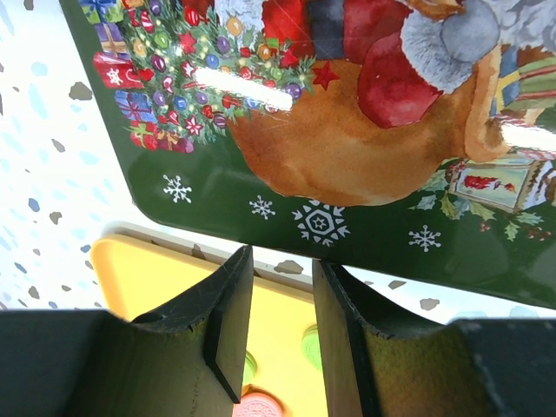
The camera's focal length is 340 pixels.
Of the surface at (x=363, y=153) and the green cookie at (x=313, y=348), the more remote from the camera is the green cookie at (x=313, y=348).
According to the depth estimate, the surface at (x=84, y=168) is 0.23 m from the camera.
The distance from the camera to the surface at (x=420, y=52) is 0.07 m.
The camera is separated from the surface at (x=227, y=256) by 0.22 m.
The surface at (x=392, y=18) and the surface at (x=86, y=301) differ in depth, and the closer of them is the surface at (x=392, y=18).
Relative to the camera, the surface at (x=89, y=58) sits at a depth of 0.10 m.
